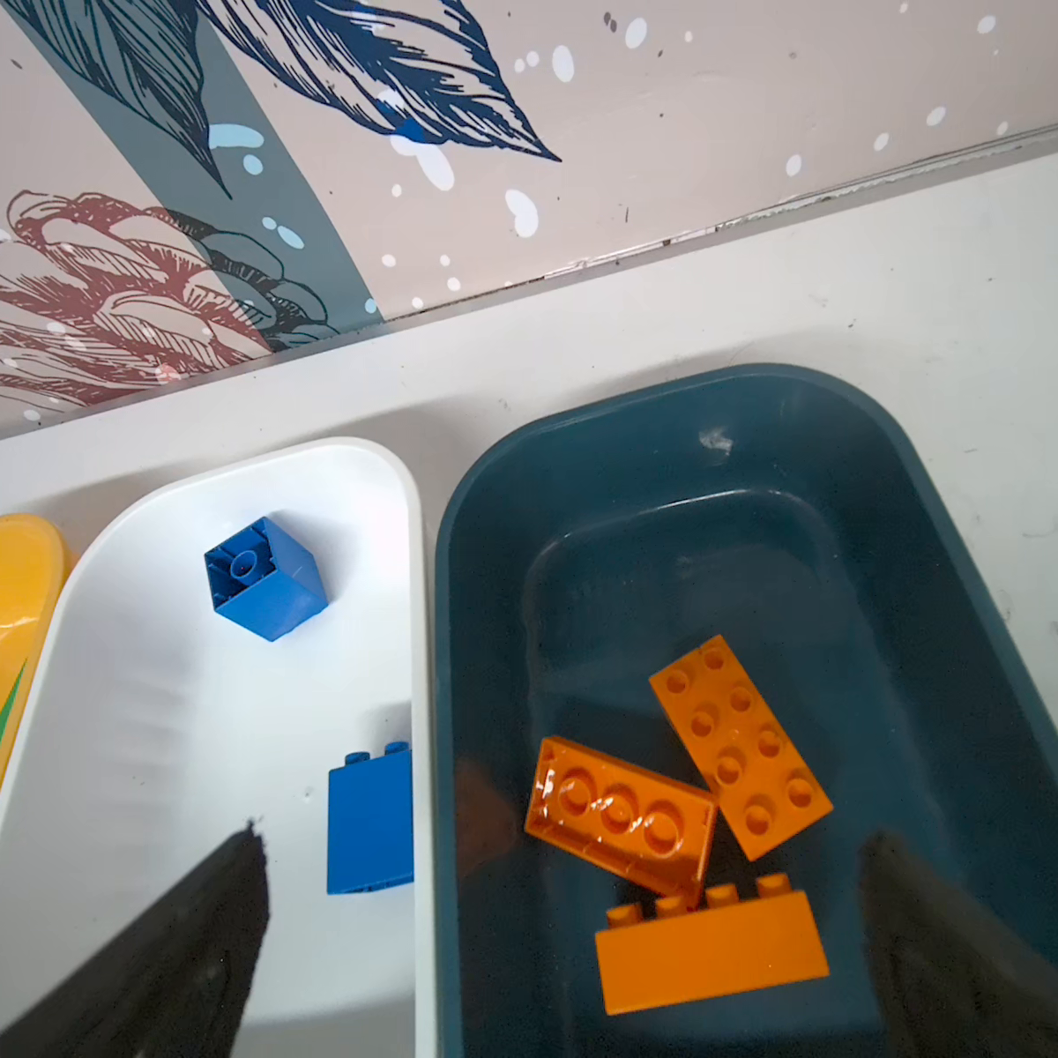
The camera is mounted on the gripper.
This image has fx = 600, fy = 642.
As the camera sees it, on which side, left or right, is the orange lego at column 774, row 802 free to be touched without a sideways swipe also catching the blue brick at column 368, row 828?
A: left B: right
B
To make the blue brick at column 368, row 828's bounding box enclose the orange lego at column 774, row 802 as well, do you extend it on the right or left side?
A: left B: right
B
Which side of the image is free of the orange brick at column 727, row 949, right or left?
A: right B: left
B
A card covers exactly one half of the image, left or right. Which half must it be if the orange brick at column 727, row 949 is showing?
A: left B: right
A
